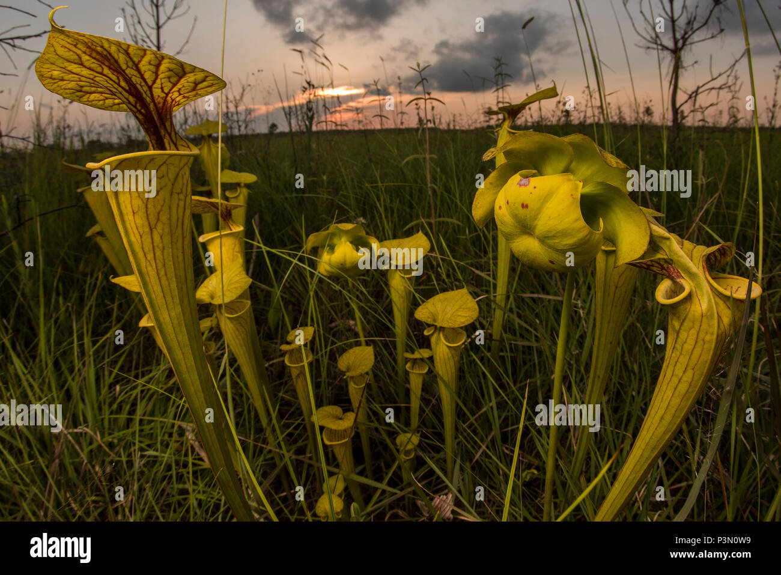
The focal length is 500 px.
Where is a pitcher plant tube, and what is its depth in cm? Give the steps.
Location: (152, 208)
Endpoints: (109, 39), (238, 517)
Span in pixels = √((238 - 109)² + (517 - 39)²) = 495 px
True span ≈ 42.1 cm
Distance = focal length × true span / span in pixels = 500 × 42.1 / 495 = 42.5 cm
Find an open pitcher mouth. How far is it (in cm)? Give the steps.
Location: (143, 155)
Endpoints: (85, 164), (199, 150)
Span in pixels = √((199 - 85)² + (164 - 150)²) = 115 px
True span ≈ 9.0 cm
Distance = focal length × true span / span in pixels = 500 × 9.0 / 115 = 39.1 cm
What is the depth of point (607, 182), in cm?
39.2
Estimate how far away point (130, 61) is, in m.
0.403
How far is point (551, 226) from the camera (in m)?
0.366
